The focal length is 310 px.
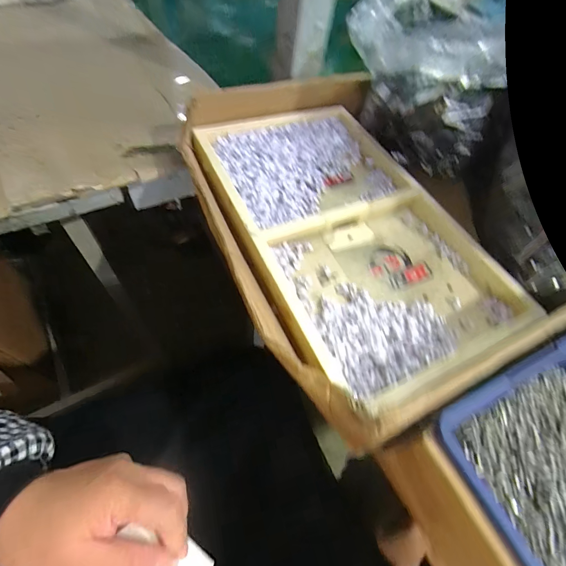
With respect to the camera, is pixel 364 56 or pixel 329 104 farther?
pixel 329 104

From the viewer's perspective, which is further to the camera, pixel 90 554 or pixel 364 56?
pixel 364 56

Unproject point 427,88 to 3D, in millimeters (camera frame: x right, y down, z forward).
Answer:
(137, -185, 295)

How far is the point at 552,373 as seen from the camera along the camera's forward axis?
0.204m

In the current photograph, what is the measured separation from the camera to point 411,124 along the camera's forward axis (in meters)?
0.316

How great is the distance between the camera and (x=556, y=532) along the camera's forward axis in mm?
164

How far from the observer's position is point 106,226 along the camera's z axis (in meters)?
1.068

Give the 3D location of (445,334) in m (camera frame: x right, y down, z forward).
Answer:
(0.131, 0.042, 0.250)

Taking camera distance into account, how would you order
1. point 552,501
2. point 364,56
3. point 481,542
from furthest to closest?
point 364,56, point 552,501, point 481,542

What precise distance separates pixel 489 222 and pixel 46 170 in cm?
44.6

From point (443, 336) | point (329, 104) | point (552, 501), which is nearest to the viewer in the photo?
point (552, 501)

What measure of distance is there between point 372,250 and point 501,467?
18.5 cm

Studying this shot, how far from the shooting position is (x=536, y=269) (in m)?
0.261

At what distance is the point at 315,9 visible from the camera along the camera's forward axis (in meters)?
0.309

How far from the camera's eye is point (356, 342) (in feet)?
0.773

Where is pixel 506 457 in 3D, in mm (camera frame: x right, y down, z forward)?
(131, 102, 183)

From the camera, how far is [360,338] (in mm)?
237

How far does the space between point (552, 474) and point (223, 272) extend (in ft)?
3.550

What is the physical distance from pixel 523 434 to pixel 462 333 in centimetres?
8.3

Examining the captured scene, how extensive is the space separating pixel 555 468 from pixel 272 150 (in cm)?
33.6

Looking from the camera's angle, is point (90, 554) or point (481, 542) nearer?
point (481, 542)

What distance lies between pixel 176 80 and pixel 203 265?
0.737 m

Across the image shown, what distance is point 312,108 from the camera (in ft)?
1.265
